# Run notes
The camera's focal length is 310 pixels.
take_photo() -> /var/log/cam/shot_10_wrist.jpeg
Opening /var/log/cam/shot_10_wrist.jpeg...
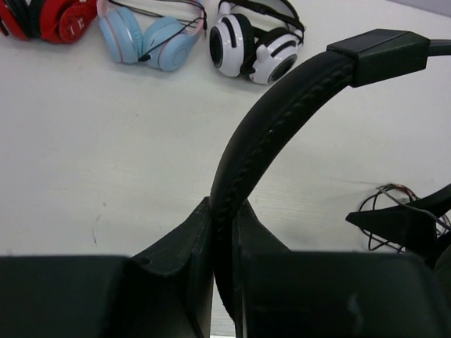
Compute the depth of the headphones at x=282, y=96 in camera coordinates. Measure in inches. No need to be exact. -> I'd estimate 4in.
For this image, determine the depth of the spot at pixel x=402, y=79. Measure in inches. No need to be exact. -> Depth: 24in.
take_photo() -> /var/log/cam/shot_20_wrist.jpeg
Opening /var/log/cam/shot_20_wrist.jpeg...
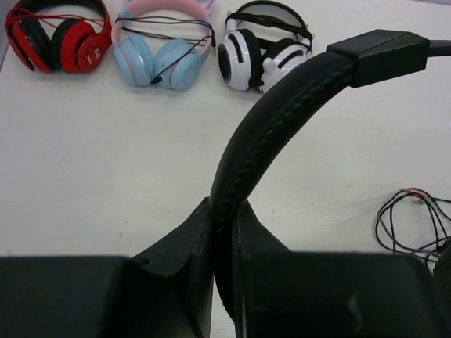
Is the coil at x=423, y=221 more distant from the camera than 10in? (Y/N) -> Y.
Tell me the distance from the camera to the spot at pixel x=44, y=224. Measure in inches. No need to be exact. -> Maybe 19in.
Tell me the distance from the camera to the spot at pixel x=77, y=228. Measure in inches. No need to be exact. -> I'd estimate 19in.
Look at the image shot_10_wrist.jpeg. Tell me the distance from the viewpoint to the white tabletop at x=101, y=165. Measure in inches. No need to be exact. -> Looks like 19in.
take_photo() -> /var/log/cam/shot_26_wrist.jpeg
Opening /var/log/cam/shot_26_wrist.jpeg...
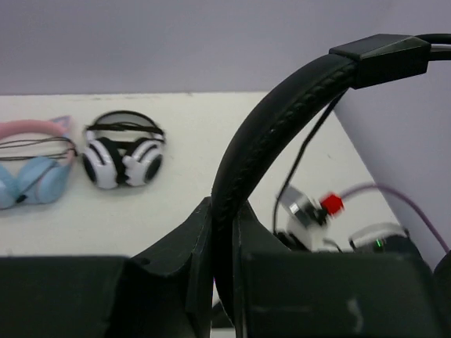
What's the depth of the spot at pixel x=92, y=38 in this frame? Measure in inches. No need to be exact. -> The camera is 25in from the spot at pixel x=92, y=38.
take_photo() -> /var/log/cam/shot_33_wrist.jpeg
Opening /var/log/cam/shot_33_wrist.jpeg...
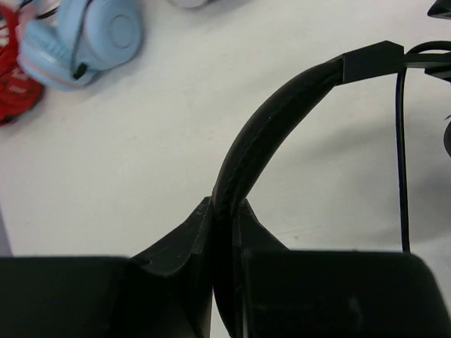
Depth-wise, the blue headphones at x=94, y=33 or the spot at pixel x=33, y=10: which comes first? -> I'd say the blue headphones at x=94, y=33.
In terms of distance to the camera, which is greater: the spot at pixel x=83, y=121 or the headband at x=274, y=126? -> I'd go with the spot at pixel x=83, y=121.
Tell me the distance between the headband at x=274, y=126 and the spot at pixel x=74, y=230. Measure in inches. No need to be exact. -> Estimated: 16in.
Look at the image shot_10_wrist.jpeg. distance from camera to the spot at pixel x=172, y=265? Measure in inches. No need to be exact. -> The depth is 3in.
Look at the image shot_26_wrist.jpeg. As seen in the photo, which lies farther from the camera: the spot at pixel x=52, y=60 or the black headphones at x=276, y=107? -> That would be the spot at pixel x=52, y=60.
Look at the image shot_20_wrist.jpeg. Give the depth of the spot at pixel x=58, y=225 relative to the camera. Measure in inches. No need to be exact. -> Looks like 19in.
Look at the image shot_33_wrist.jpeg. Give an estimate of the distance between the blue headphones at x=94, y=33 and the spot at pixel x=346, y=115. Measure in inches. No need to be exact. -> Roughly 10in in a straight line.
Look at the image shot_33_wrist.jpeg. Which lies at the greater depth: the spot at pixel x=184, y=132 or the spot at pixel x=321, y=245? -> The spot at pixel x=184, y=132.
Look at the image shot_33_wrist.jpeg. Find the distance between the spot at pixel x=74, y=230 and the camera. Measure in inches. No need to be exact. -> Depth: 17in.
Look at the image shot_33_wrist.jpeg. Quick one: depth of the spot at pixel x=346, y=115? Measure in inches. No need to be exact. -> 11in or so.
